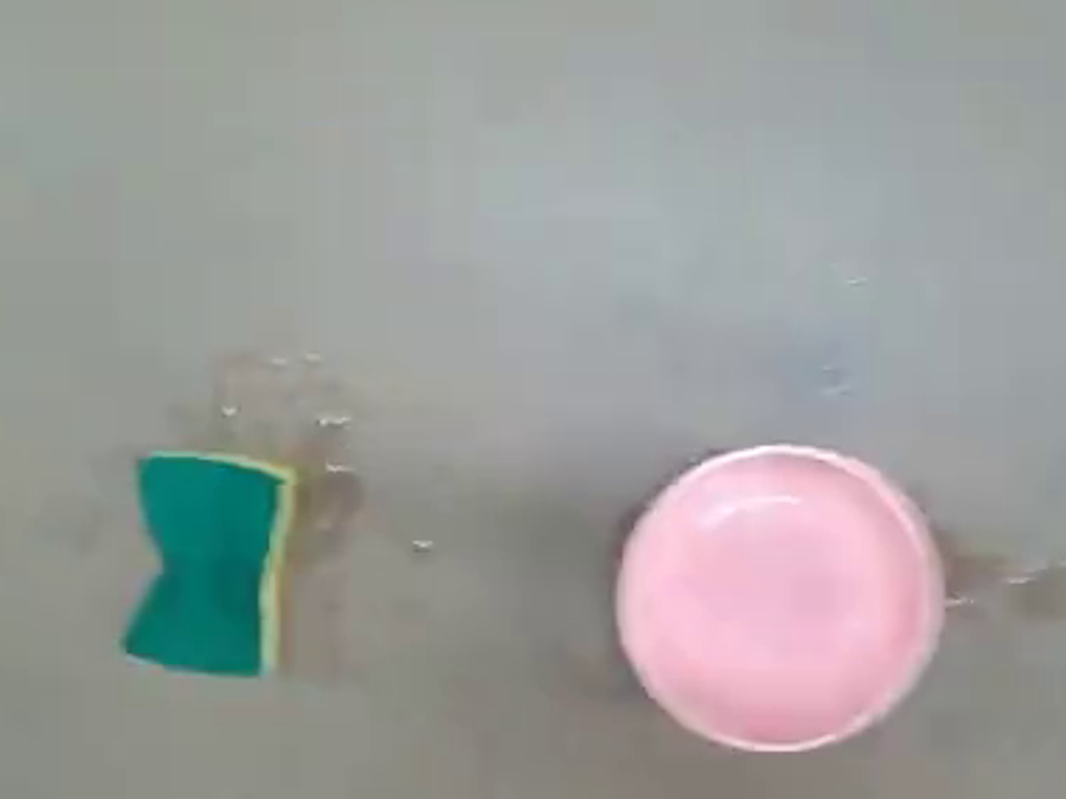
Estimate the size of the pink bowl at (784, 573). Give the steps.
Real size ≈ 14.4 cm
Opposite edges: (618, 598), (943, 598)
Apparent size = 943 - 618 = 325 px
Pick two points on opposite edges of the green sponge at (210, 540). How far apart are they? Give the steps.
Real size ≈ 10.4 cm
Opposite edges: (198, 672), (219, 454)
Apparent size = sqrt((219 - 198)^2 + (672 - 454)^2) = 219 px
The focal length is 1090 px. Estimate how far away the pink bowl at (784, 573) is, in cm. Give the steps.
Depth = focal length * real size / apparent size = 1090 * 14.4 / 325 = 48.3 cm
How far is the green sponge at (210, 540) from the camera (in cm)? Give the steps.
Depth = focal length * real size / apparent size = 1090 * 10.4 / 219 = 51.8 cm
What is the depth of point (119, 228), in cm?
50.4
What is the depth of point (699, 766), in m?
0.538
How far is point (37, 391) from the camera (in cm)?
51.8
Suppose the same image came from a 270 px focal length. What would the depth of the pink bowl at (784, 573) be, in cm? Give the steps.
Depth = focal length * real size / apparent size = 270 * 14.4 / 325 = 12.0 cm
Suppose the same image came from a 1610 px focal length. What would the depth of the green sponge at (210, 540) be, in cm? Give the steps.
Depth = focal length * real size / apparent size = 1610 * 10.4 / 219 = 76.5 cm
